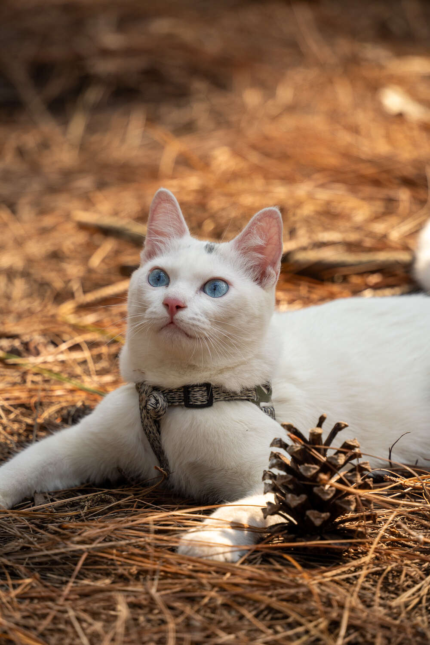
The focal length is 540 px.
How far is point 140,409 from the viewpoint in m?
1.93

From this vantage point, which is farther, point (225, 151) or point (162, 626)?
point (225, 151)

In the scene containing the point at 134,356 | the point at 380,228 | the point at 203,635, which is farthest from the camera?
the point at 380,228

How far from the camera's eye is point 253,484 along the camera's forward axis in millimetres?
1773

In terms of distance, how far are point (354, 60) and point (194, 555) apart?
6.67m

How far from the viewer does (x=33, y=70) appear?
21.8ft

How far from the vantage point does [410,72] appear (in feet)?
20.0

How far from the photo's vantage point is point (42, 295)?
3.62m

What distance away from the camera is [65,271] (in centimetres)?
386

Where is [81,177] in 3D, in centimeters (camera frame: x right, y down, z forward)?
(-123, -134, 501)

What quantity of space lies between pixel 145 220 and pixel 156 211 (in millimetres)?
2158

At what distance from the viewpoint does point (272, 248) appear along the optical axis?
78.2 inches

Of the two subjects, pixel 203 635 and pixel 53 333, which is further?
pixel 53 333

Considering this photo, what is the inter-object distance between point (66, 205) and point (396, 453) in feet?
11.5

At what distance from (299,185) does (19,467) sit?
3.18m

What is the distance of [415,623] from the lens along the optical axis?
129cm

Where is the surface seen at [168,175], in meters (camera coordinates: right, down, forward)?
(-0.40, -1.28, 4.74)

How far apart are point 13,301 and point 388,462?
8.41ft

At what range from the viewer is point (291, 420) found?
198 centimetres

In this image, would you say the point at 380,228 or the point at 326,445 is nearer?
the point at 326,445

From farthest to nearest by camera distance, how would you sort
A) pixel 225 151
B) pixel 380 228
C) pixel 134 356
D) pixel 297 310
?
pixel 225 151
pixel 380 228
pixel 297 310
pixel 134 356

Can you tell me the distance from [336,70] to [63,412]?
566cm

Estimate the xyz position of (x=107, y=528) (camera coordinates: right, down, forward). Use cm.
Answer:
(-32, 60, 159)
